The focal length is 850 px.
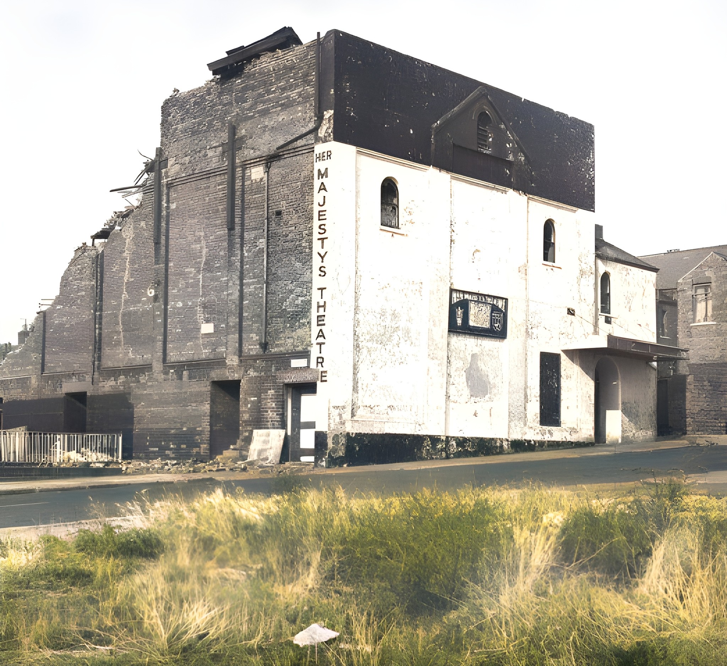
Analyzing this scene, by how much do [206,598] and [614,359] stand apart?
25.4m

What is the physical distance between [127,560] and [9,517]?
5527 millimetres

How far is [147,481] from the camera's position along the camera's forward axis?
66.0 feet

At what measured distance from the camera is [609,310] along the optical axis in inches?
1230

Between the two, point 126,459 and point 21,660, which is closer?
point 21,660

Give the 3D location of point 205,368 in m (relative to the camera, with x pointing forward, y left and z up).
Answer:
(25.58, 4.79, -1.07)

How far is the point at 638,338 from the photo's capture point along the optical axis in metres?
32.2

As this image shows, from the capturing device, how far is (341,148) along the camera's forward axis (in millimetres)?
22531

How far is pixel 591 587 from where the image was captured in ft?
23.2

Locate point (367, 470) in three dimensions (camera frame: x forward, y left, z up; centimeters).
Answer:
(2073, -9, -337)

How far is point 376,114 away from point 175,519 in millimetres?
16948

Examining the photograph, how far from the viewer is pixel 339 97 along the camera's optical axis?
22641 mm

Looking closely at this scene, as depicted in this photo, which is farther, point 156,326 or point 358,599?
point 156,326

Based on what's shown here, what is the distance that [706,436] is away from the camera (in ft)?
108

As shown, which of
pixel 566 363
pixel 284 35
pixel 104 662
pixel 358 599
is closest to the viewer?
pixel 104 662

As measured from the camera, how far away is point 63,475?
2259 centimetres

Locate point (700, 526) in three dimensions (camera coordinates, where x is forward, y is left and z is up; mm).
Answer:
(8141, -3246, -1863)

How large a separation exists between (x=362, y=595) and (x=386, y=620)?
1.67ft

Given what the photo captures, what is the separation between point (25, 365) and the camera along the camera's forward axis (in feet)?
109

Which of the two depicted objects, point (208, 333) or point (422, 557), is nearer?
point (422, 557)

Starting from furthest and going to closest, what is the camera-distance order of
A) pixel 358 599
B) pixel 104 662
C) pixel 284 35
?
pixel 284 35, pixel 358 599, pixel 104 662

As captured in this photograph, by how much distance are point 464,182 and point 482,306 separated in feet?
12.6

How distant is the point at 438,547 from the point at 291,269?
16.5 metres
